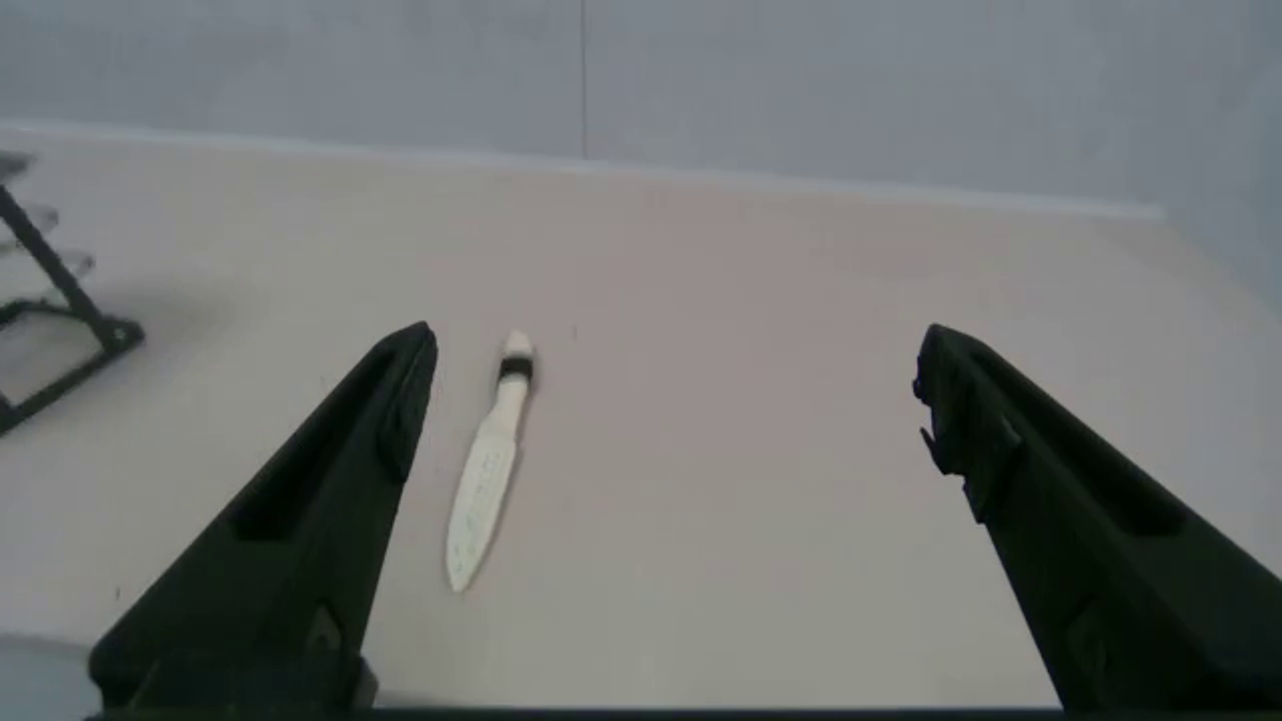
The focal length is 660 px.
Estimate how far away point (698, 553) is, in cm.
34.3
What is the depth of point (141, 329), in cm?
45.4
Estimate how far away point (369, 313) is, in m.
0.482
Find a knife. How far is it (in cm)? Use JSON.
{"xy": [491, 461], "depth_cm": 37.5}
